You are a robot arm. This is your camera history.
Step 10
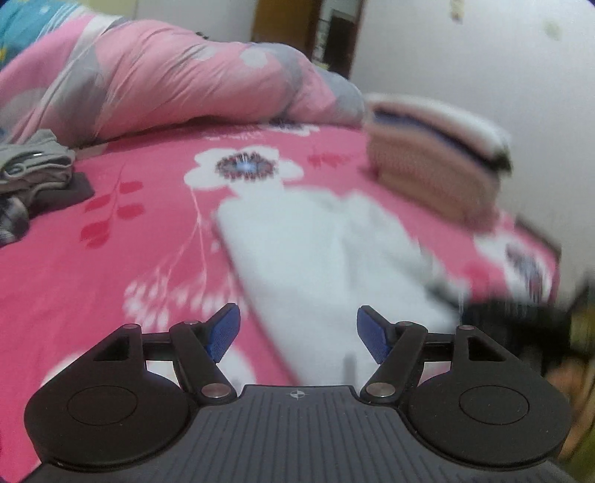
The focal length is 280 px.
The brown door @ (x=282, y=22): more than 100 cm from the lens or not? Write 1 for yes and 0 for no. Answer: 1
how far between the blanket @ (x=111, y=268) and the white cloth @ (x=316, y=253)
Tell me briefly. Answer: Roughly 23.2 cm.
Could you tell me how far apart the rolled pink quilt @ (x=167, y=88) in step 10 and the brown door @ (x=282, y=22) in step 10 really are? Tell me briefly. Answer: approx 206.8 cm
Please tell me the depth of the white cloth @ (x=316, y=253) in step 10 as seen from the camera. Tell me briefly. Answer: Maybe 29.2 cm.
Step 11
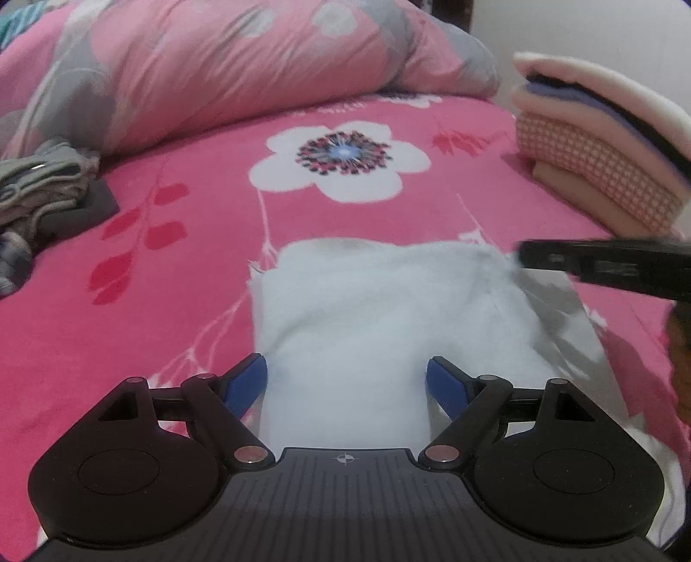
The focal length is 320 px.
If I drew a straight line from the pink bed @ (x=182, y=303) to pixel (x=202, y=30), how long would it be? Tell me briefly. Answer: About 42.4 cm, straight-line.
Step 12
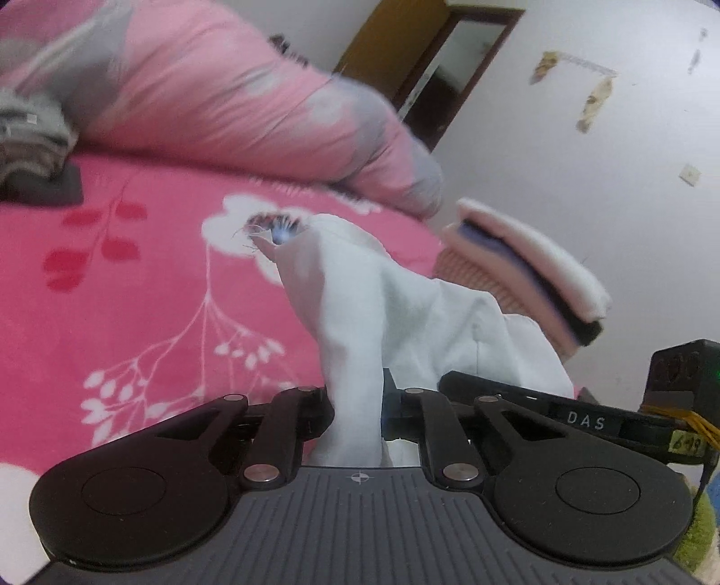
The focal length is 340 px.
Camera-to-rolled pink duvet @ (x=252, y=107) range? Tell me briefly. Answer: Estimated at 49.2 cm.
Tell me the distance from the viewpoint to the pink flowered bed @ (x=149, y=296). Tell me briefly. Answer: Roughly 26.2 cm.
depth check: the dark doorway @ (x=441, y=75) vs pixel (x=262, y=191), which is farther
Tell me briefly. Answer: Probably the dark doorway @ (x=441, y=75).
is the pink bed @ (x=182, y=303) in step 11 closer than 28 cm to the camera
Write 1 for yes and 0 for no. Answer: 1
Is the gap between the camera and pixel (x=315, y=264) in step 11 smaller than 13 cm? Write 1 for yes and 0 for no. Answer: 0
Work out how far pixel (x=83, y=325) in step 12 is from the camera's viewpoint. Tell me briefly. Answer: About 19.4 cm from the camera.
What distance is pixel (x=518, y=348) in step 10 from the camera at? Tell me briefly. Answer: Around 16.9 cm.
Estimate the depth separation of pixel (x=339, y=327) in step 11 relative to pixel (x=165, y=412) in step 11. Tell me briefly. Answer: 9.0 cm more distance.
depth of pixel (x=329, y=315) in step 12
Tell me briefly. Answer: The camera is 12.6 cm from pixel (x=329, y=315) in step 12.
